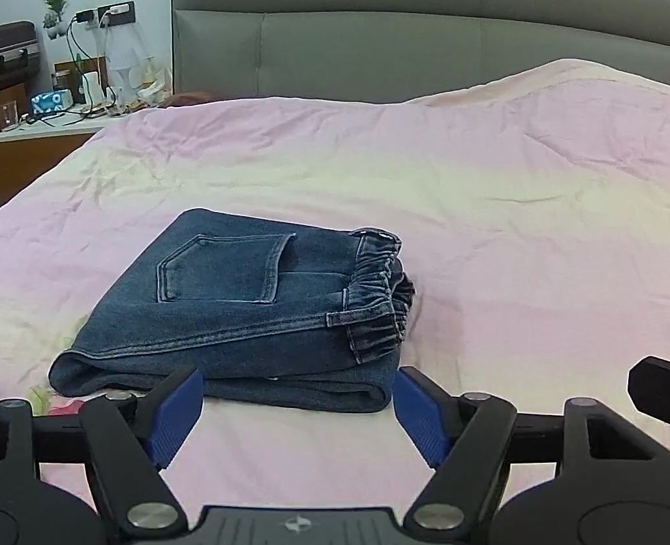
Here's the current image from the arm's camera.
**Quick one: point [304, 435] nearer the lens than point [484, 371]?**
yes

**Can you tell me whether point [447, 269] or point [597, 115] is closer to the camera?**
The nearer one is point [447, 269].

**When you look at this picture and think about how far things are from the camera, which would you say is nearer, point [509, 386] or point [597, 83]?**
Looks like point [509, 386].

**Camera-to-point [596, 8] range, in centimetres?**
Roughly 102.7 centimeters from the viewpoint.

